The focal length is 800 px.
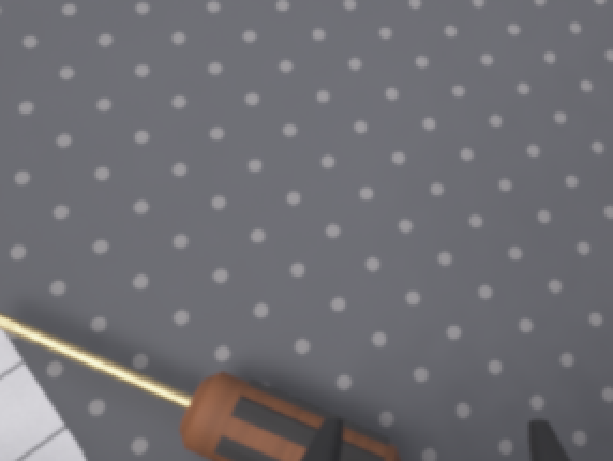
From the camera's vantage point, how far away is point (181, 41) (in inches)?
9.31

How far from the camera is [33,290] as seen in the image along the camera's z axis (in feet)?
0.72

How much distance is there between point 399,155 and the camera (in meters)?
0.23

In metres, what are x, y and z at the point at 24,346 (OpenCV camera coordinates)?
(-0.068, 0.028, 0.215)

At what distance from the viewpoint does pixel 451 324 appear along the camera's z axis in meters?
0.22

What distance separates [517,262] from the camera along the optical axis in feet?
0.72

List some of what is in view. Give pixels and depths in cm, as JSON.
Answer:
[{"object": "screwdriver", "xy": [251, 427], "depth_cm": 19.0}]

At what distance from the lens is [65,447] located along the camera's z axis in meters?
0.21

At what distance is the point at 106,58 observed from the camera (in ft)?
0.77

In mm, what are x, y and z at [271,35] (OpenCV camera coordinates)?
(-10, -58, 237)

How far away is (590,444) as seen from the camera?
208mm
